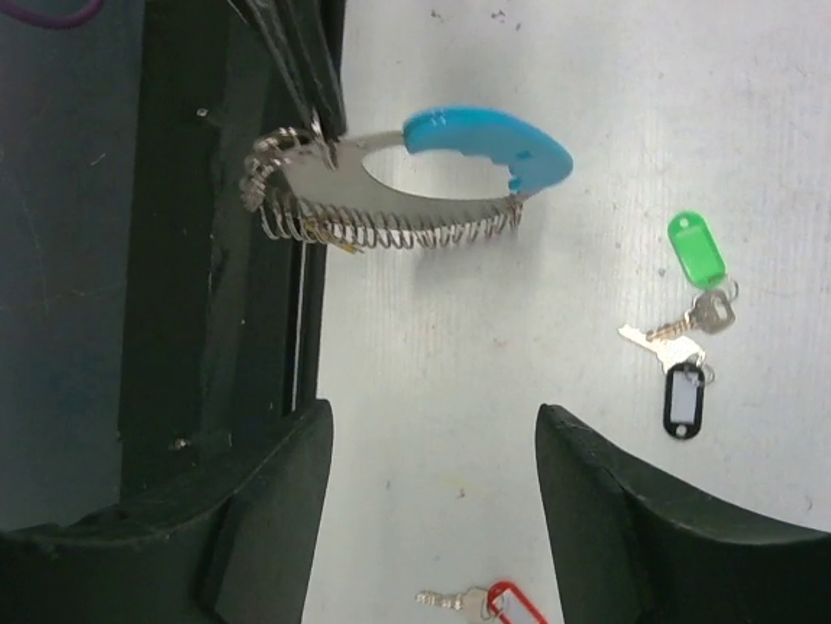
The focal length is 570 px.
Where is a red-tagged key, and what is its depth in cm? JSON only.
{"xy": [510, 604], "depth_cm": 36.8}
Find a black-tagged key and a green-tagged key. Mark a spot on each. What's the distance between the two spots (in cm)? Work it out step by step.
Black-tagged key: pixel (684, 406), depth ≈ 34.7 cm
Green-tagged key: pixel (689, 235), depth ≈ 34.8 cm
Difference in the image plane ≈ 10.5 cm
Depth difference = 34.8 − 34.7 = 0.1 cm
Total distance = √(difference in the image plane² + depth difference²) = √(10.5² + 0.1²) = 10.5 cm
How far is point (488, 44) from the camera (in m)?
0.38
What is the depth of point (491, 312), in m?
0.37
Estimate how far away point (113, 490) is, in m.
0.43
